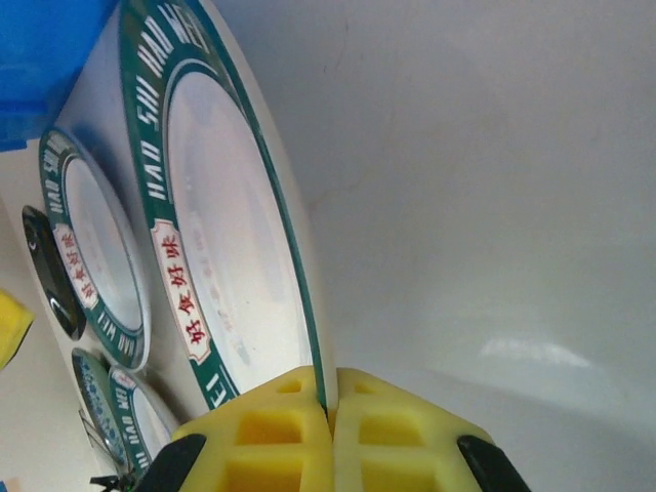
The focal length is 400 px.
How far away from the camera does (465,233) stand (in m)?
0.099

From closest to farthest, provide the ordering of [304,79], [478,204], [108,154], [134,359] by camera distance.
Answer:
[478,204] → [304,79] → [108,154] → [134,359]

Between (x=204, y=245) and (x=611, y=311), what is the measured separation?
6.30 inches

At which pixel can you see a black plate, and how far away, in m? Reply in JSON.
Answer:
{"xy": [51, 277], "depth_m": 0.435}

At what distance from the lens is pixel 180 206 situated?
0.194 m

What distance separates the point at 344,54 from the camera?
10.9 cm

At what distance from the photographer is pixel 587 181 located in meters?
0.078

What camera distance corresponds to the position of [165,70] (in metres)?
0.158

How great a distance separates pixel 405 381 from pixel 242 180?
0.093 meters

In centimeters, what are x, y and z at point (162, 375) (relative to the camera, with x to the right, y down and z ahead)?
(-12.4, 9.8, 30.3)

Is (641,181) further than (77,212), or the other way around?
(77,212)

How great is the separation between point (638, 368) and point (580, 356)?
0.010m

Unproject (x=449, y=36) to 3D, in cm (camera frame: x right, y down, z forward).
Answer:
(2.7, -4.6, 8.8)

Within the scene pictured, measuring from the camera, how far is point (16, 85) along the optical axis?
9.16 inches

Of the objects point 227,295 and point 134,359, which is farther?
point 134,359

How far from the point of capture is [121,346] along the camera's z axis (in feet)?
1.030

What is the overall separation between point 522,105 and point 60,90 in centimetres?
28.9

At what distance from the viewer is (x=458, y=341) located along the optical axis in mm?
110
